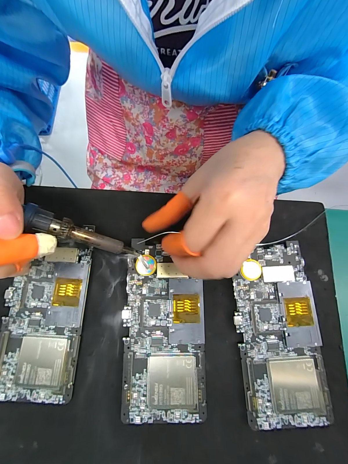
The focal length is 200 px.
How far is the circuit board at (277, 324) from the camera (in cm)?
18.7
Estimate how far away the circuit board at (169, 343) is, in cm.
18.8
